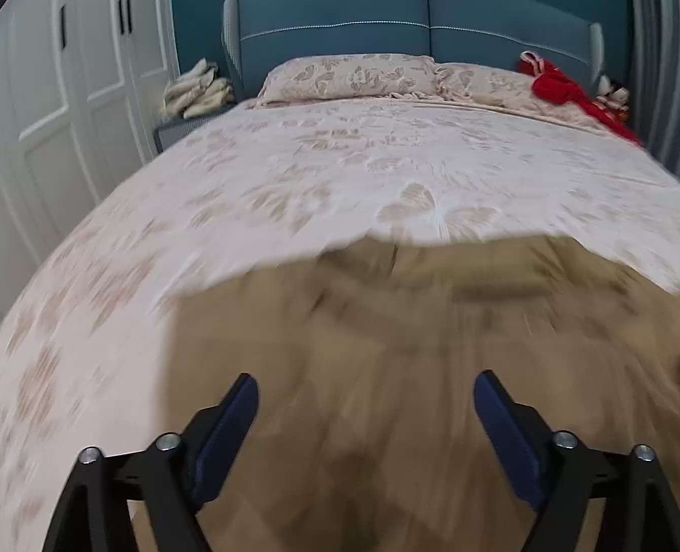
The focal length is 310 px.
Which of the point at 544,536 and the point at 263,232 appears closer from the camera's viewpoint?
the point at 544,536

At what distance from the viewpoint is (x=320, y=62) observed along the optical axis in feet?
3.251

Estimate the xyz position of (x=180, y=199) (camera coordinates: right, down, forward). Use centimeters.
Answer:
(-26.7, -13.0, 46.3)

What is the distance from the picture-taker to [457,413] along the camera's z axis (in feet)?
0.504

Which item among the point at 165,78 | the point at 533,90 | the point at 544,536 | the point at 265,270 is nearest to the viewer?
the point at 544,536

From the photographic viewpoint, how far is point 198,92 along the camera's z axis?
49.85 inches

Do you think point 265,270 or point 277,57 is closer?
point 265,270

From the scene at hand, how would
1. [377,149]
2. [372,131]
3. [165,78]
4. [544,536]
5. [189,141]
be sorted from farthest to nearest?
[165,78] > [189,141] > [372,131] > [377,149] > [544,536]

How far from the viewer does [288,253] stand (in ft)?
1.052

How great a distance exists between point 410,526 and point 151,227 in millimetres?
469

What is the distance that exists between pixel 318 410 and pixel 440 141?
23.03 inches

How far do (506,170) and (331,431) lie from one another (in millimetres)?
498

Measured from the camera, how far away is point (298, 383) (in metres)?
0.181

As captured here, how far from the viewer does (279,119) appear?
82.6 cm

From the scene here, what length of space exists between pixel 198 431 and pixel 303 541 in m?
0.093

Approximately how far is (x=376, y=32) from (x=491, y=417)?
1.536 m

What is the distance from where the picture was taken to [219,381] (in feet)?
0.608

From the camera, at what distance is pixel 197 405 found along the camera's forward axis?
0.170m

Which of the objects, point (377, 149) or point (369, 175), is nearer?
point (369, 175)

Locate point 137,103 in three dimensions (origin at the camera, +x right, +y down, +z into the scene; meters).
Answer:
(-1.062, -0.899, 1.179)

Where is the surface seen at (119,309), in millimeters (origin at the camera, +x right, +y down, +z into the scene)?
(-241, 32, 276)

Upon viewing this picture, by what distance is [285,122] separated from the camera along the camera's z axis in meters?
0.785

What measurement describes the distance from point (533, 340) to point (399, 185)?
30.2 centimetres
